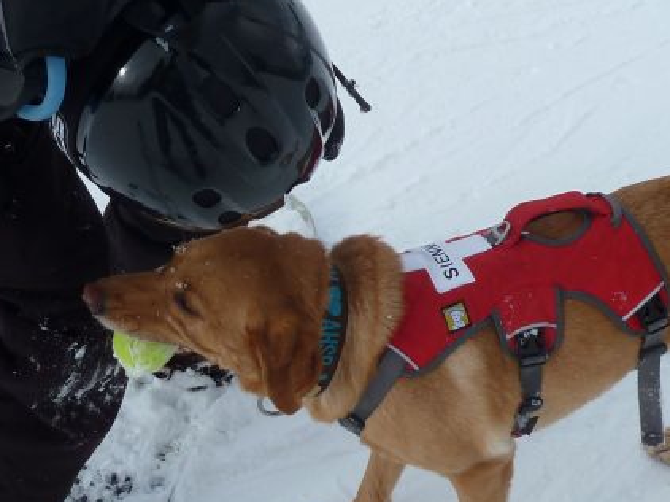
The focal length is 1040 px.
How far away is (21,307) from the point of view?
2.66 meters

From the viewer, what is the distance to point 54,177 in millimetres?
2719

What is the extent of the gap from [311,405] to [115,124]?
114 cm

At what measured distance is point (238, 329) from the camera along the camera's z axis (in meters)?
2.50

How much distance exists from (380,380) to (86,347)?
77cm

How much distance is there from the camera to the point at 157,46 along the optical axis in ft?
6.14

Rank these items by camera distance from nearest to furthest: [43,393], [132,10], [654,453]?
[132,10], [43,393], [654,453]

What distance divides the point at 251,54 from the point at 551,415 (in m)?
1.45

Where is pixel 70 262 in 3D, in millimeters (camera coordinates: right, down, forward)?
(-692, 31, 2703)

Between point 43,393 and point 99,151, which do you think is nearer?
point 99,151

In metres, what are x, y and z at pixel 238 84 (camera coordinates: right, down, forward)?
(-0.19, -0.32, 1.97)

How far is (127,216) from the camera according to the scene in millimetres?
3227

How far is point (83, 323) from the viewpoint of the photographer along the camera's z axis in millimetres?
2752

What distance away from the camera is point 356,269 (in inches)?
109

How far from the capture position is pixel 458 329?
272cm

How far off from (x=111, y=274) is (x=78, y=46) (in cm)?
129

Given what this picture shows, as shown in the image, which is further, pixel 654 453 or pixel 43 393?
pixel 654 453

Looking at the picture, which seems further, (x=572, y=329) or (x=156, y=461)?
(x=156, y=461)

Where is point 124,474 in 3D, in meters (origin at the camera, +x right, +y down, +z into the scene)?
(-0.65, 0.68, 3.27)

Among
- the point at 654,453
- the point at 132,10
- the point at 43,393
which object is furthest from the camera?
the point at 654,453

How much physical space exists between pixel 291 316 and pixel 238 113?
0.66 m

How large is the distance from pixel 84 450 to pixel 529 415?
1156mm

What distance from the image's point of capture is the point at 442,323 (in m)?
2.72
